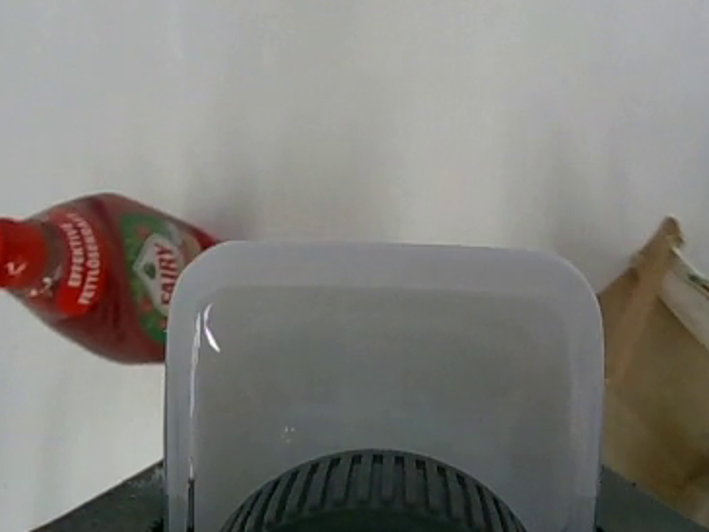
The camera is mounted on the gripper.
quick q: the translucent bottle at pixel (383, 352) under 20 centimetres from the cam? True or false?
true
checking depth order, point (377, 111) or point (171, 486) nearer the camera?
point (171, 486)
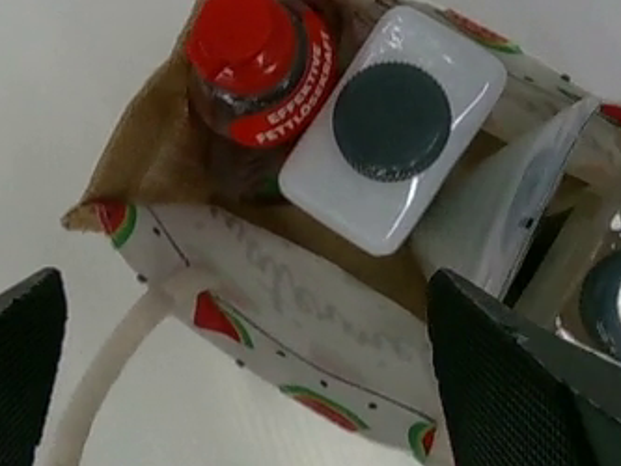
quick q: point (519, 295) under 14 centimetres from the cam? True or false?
false
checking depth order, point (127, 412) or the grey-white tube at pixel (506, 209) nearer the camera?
the grey-white tube at pixel (506, 209)
